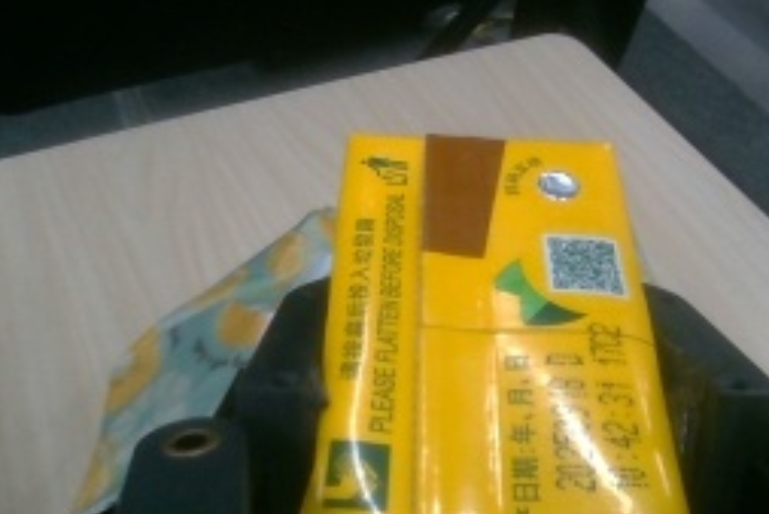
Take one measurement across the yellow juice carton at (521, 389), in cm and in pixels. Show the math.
Physical size ≈ 3.9 cm
Edge pixels: (329, 389), (661, 389)
Size in pixels = 661 − 329 = 332 px
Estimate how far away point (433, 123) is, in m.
0.45
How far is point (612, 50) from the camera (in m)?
1.34
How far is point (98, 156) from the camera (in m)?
0.41
